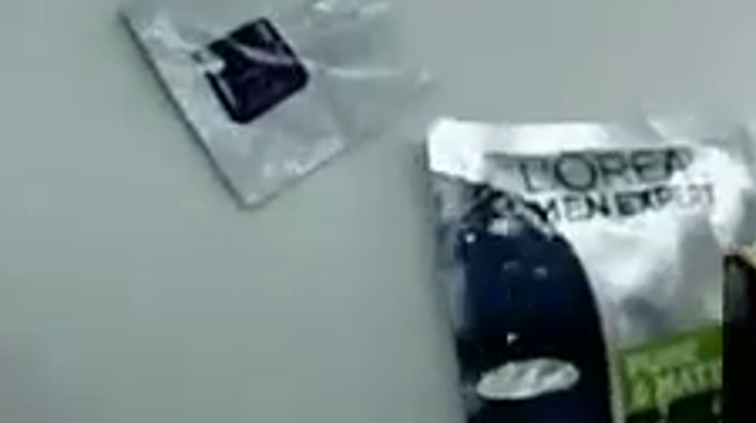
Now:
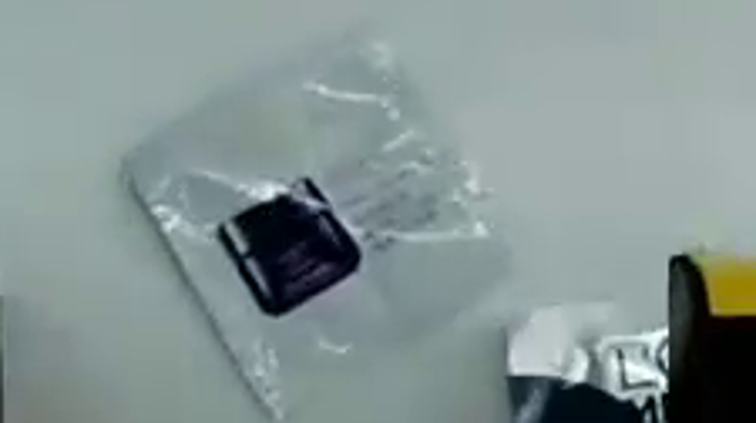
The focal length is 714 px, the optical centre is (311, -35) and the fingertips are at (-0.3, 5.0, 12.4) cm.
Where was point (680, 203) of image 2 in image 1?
[589, 68]
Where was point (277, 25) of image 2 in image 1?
out of view
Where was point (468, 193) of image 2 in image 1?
[392, 40]
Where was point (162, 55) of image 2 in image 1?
out of view
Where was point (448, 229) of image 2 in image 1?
[376, 67]
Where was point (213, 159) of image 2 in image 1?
[192, 5]
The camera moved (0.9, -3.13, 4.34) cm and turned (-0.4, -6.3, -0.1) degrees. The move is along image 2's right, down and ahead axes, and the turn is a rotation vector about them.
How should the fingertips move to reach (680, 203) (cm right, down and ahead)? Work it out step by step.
Match in image 1: (589, 68)
Lens distortion: too large to triangulate
Depth by eye ≈ 14.7 cm
Right of the camera ≈ 8.8 cm
Down from the camera ≈ 5.7 cm
From the fingertips = (right, down, depth) − fingertips = (8.8, 5.7, 14.7) − (-0.3, 5.0, 12.4) = (9.1, 0.7, 2.3) cm
Between the fingers? no
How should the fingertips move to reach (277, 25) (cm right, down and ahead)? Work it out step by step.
Match in image 1: out of view, so can't triangulate
Depth by eye ≈ 16.5 cm
Right of the camera = (x − centre x) × depth / focal length = (277 − 311) × 16.5 / 714 = -0.8 cm
Down from the camera = (y − centre y) × depth / focal length = (25 − (-35)) × 16.5 / 714 = 1.4 cm
From the fingertips = (right, down, depth) − fingertips = (-0.8, 1.4, 16.5) − (-0.3, 5.0, 12.4) = (-0.5, -3.6, 4.1) cm
Between the fingers? no
